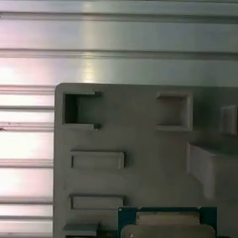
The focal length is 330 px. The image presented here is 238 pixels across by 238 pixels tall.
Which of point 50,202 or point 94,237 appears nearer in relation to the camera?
point 94,237

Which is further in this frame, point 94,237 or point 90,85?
point 90,85

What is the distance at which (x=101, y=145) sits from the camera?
352 mm

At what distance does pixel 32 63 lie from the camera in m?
0.362

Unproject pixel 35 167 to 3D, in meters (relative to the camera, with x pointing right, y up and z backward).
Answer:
(-0.089, -0.052, -0.363)

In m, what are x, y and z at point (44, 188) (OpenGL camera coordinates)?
(-0.079, -0.075, -0.362)

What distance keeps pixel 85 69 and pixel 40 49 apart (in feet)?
0.174

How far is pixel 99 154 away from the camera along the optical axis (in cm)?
34.3

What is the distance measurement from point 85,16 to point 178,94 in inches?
5.24

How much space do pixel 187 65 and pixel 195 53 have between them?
1.6 centimetres

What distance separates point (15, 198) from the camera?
366mm

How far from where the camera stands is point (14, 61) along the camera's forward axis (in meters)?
0.363

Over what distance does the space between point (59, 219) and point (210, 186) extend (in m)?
0.197

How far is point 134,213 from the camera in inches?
5.73

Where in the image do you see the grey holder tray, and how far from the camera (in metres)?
(156, 159), 0.348 metres

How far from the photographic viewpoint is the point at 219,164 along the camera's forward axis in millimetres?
210

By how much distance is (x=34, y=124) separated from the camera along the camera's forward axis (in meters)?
0.364
